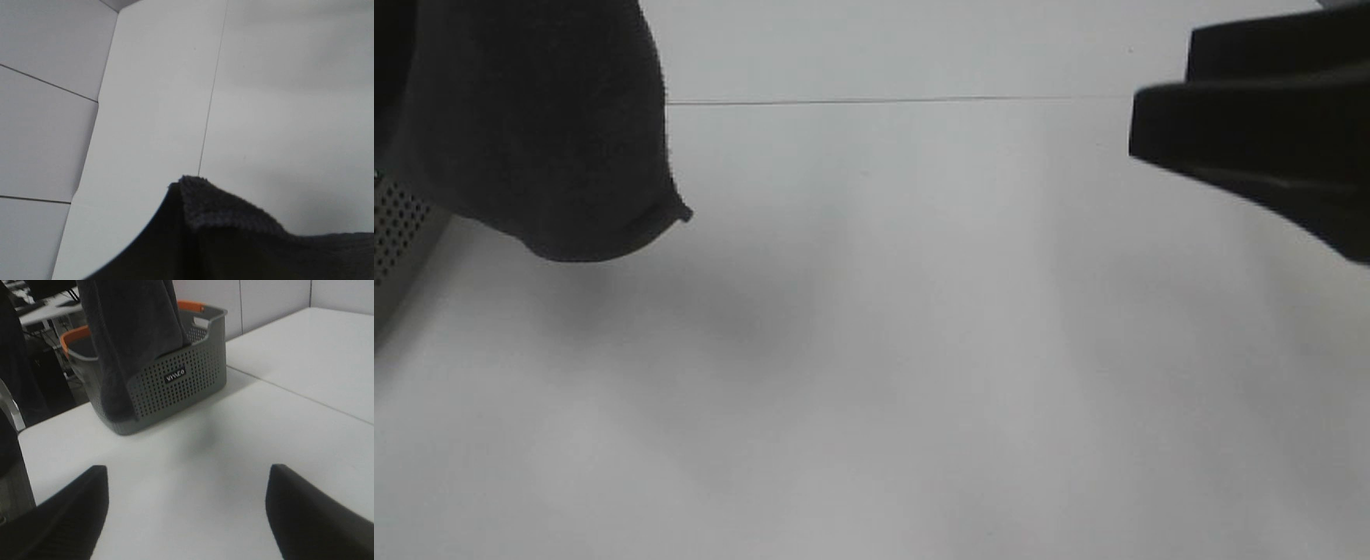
Is the grey basket at (181, 378) inside 90 cm of the manipulator's finger tips? Yes or no?

yes

